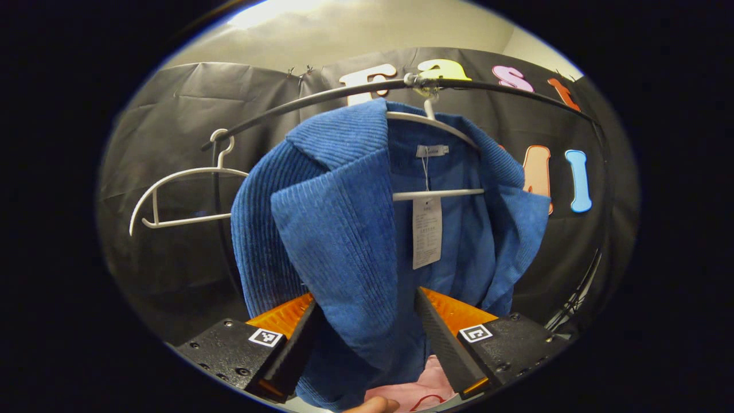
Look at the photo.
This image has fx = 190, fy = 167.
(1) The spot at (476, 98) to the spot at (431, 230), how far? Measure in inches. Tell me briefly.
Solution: Somewhere around 26.1 inches.
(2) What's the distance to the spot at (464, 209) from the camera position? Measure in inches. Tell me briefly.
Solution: It's about 8.5 inches away.
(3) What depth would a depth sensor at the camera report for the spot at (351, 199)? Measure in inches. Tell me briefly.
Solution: Depth: 3.8 inches.
